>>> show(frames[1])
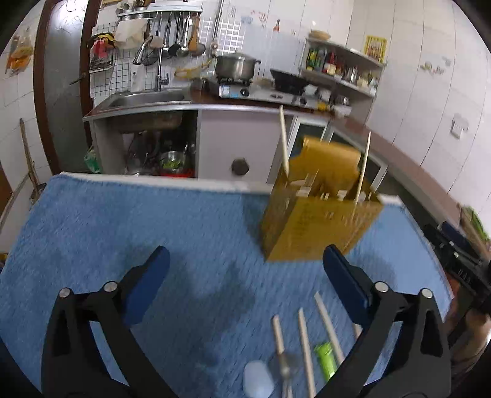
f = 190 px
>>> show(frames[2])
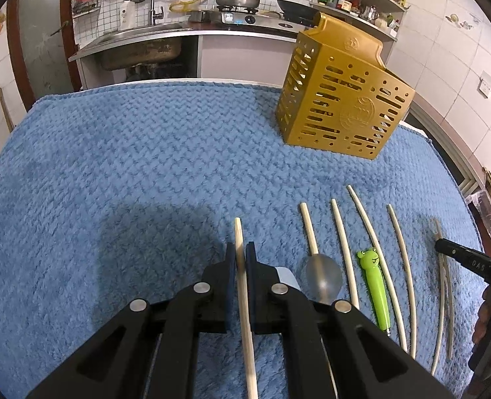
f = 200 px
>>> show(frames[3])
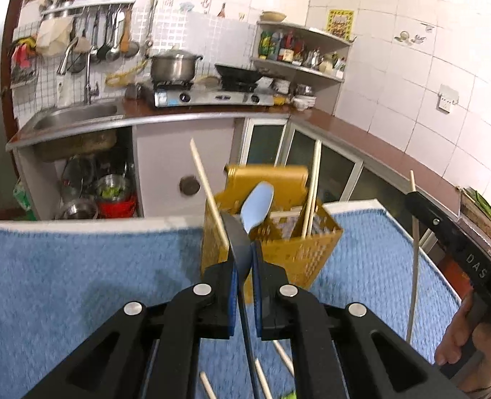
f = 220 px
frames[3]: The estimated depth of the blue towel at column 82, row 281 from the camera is 24.2 centimeters.
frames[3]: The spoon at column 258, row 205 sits 26.2 centimeters from the camera.
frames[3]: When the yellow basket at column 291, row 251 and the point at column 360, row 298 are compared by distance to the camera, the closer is the yellow basket at column 291, row 251.
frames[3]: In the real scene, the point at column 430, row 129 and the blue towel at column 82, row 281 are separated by 172.4 centimeters, point to point.
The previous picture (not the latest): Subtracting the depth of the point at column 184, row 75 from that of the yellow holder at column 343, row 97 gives -99.6 centimeters.
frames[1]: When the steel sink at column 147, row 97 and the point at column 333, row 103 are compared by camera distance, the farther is the point at column 333, row 103.
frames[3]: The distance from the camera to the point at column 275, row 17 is 123.0 centimeters.
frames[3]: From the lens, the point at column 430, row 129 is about 101.9 centimeters away.
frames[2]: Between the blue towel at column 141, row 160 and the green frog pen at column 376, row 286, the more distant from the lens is the blue towel.
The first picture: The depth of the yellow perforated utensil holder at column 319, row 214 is 20.8 centimeters.
